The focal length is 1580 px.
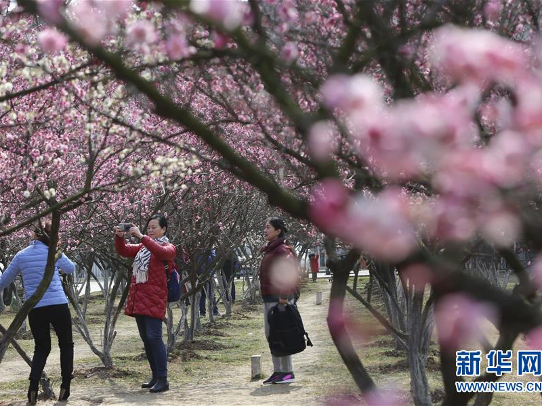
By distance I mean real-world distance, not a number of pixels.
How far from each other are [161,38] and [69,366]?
907 centimetres

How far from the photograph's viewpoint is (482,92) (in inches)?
296

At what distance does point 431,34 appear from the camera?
959 cm

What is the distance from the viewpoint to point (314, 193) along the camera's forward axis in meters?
8.08

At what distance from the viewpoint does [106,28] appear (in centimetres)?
694

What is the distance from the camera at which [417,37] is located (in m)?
7.76

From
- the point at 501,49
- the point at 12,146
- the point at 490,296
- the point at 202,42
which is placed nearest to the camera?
the point at 501,49

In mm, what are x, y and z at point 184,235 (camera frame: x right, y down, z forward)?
(-1320, 502, 24068)

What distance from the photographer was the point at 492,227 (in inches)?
125

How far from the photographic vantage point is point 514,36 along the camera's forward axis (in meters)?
9.23

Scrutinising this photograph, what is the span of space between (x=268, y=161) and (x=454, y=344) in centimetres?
1312

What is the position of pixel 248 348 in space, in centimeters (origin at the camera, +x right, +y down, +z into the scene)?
(-37, 247, 2662)

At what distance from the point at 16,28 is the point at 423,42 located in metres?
2.44

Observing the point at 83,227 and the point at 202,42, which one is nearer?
the point at 202,42

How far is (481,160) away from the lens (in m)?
2.66

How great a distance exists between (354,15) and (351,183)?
6.59 meters

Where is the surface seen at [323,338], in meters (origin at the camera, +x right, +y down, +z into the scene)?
(0.96, 2.49, 28.90)

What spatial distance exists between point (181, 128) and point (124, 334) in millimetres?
17703

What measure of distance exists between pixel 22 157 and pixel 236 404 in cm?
381

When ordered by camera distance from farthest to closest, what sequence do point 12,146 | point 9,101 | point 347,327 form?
point 12,146 → point 9,101 → point 347,327

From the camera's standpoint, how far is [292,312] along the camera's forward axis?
16.8 m

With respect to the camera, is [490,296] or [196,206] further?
[196,206]

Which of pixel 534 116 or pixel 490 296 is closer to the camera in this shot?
pixel 534 116
